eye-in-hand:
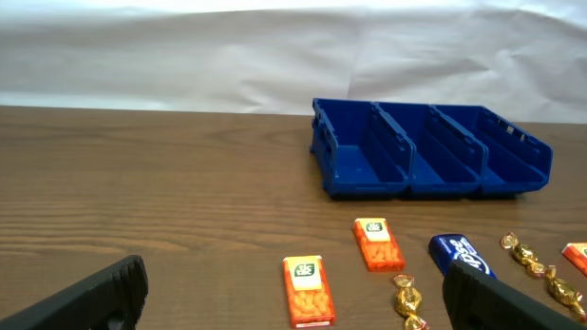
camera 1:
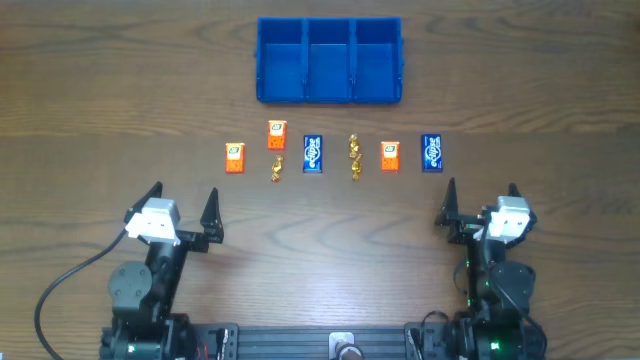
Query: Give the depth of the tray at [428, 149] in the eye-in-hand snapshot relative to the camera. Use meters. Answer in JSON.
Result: {"estimate_m": 0.494}
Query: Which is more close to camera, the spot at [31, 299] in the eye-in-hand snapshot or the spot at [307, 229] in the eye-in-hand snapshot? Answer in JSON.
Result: {"estimate": "spot at [31, 299] in the eye-in-hand snapshot"}
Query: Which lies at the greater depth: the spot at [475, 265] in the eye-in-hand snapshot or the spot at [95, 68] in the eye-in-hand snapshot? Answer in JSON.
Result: {"estimate": "spot at [95, 68] in the eye-in-hand snapshot"}
